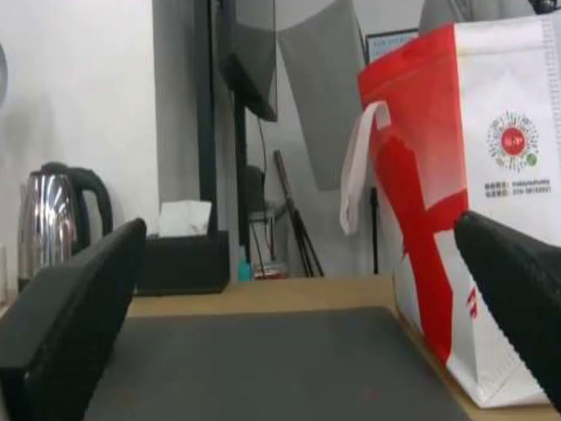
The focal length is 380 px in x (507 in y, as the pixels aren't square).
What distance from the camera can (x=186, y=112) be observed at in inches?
43.91

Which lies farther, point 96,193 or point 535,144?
point 96,193

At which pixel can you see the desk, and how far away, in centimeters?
[283,293], 81.9 centimeters

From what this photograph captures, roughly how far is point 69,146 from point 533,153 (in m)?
0.98

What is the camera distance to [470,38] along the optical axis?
0.38 m

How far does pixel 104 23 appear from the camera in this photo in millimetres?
937

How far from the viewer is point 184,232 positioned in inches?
34.82

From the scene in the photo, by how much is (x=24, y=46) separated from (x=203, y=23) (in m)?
0.46

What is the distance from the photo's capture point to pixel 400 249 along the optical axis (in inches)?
18.71

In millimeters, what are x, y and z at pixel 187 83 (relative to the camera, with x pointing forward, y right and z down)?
(1132, -277, -284)

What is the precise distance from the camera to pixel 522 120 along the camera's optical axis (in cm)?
37.3

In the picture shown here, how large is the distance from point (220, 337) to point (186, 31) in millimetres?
802

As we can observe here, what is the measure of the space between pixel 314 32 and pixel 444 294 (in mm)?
1505

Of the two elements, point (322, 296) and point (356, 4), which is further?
point (356, 4)

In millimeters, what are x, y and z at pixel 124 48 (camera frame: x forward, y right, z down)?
(936, -389, -304)

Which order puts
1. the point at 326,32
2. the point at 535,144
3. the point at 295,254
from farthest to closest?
1. the point at 295,254
2. the point at 326,32
3. the point at 535,144

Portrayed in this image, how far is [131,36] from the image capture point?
93.3 centimetres

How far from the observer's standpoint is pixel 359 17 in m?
2.90
